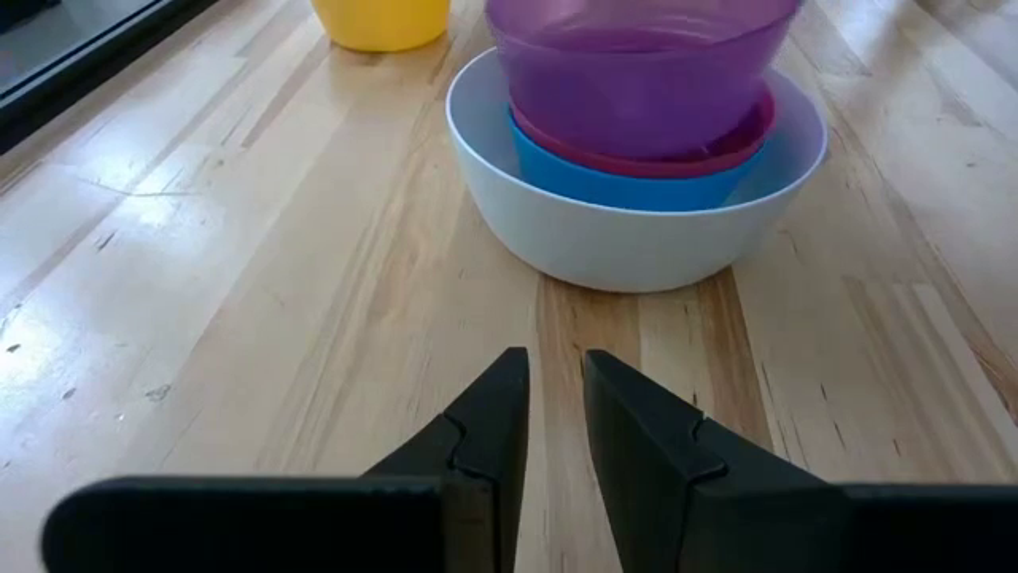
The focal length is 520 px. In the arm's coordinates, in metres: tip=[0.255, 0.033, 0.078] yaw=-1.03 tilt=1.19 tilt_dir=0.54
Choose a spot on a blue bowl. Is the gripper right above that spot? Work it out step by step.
Blue bowl: pixel (598, 188)
Where the gripper would land: (546, 532)
Gap right in the picture ≈ 0.022 m
Gap up in the picture ≈ 0.105 m
Picture right, in the arm's axes = (cos(yaw), sin(yaw)) = (cos(-1.03), sin(-1.03)) = (0.515, -0.857)
Picture up, in the arm's axes = (-sin(yaw), cos(yaw)) = (0.857, 0.515)
Move = gap right × picture right + gap up × picture up = 0.022 × (0.515, -0.857) + 0.105 × (0.857, 0.515) = (0.101, 0.035) m
New position = tip + move = (0.255, 0.033) + (0.101, 0.035) = (0.356, 0.068) m
Length of the move = √(0.101² + 0.035²) = 0.107 m
Lined up (within 0.02 m)? 0.107 ≥ 0.02, so no
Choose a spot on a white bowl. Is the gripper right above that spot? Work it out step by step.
White bowl: pixel (602, 247)
Where the gripper would land: (546, 532)
Gap right in the picture ≈ 0.022 m
Gap up in the picture ≈ 0.084 m
Picture right, in the arm's axes = (cos(yaw), sin(yaw)) = (cos(-1.03), sin(-1.03)) = (0.515, -0.857)
Picture up, in the arm's axes = (-sin(yaw), cos(yaw)) = (0.857, 0.515)
Move = gap right × picture right + gap up × picture up = 0.022 × (0.515, -0.857) + 0.084 × (0.857, 0.515) = (0.083, 0.024) m
New position = tip + move = (0.255, 0.033) + (0.083, 0.024) = (0.338, 0.057) m
Length of the move = √(0.083² + 0.024²) = 0.086 m
Lined up (within 0.02 m)? 0.086 ≥ 0.02, so no
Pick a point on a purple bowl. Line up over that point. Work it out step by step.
Purple bowl: pixel (644, 85)
Where the gripper would land: (546, 532)
Gap right in the picture ≈ 0.033 m
Gap up in the picture ≈ 0.105 m
Picture right, in the arm's axes = (cos(yaw), sin(yaw)) = (cos(-1.03), sin(-1.03)) = (0.515, -0.857)
Picture up, in the arm's axes = (-sin(yaw), cos(yaw)) = (0.857, 0.515)
Move = gap right × picture right + gap up × picture up = 0.033 × (0.515, -0.857) + 0.105 × (0.857, 0.515) = (0.107, 0.026) m
New position = tip + move = (0.255, 0.033) + (0.107, 0.026) = (0.362, 0.059) m
Length of the move = √(0.107² + 0.026²) = 0.110 m
Lined up to begin with (within 0.02 m)? 0.110 ≥ 0.02, so no
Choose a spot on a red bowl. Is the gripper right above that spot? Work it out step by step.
Red bowl: pixel (729, 152)
Where the gripper would land: (546, 532)
Gap right in the picture ≈ 0.072 m
Gap up in the picture ≈ 0.114 m
Picture right, in the arm's axes = (cos(yaw), sin(yaw)) = (cos(-1.03), sin(-1.03)) = (0.515, -0.857)
Picture up, in the arm's axes = (-sin(yaw), cos(yaw)) = (0.857, 0.515)
Move = gap right × picture right + gap up × picture up = 0.072 × (0.515, -0.857) + 0.114 × (0.857, 0.515) = (0.135, -0.003) m
New position = tip + move = (0.255, 0.033) + (0.135, -0.003) = (0.390, 0.030) m
Length of the move = √(0.135² + (-0.003)²) = 0.135 m
Lined up (within 0.02 m)? 0.135 ≥ 0.02, so no
